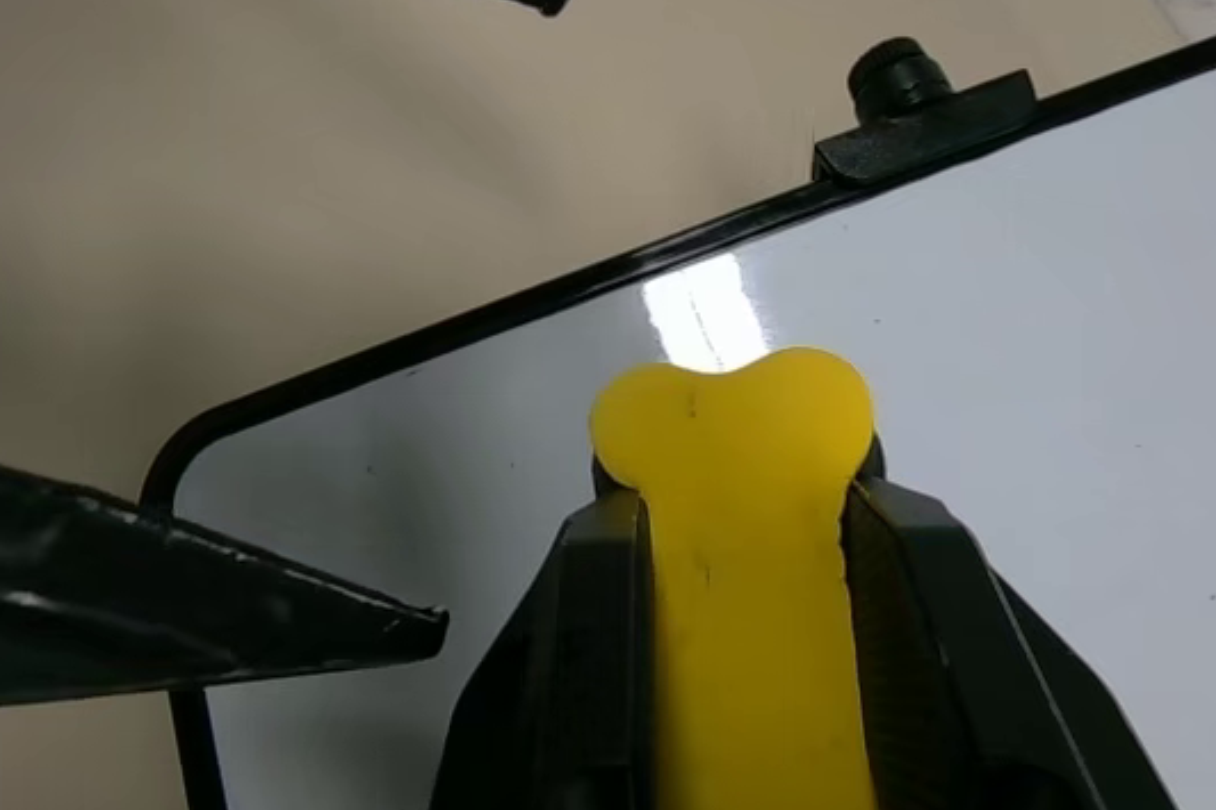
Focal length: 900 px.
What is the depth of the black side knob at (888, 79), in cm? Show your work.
True span ≈ 1.2 cm
Edges: (852, 95), (934, 60)
Apparent span = √((934 − 852)² + (95 − 60)²) = 89 px
Depth = focal length × true span ÷ apparent span = 900 × 1.2 ÷ 89 = 12.1 cm
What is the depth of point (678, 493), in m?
0.10
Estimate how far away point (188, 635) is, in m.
0.07
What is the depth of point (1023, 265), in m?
0.12
